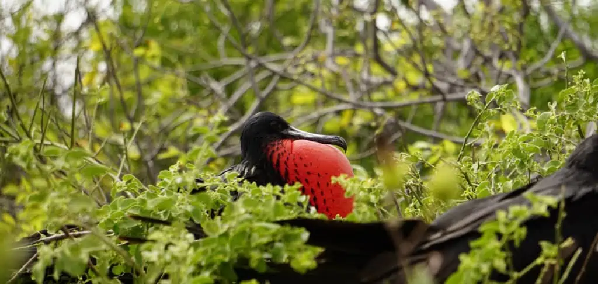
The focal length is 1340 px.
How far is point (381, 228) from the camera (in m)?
1.501
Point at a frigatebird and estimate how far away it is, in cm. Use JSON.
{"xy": [293, 161], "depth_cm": 213.8}
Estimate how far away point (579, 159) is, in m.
1.549
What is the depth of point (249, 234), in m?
1.441
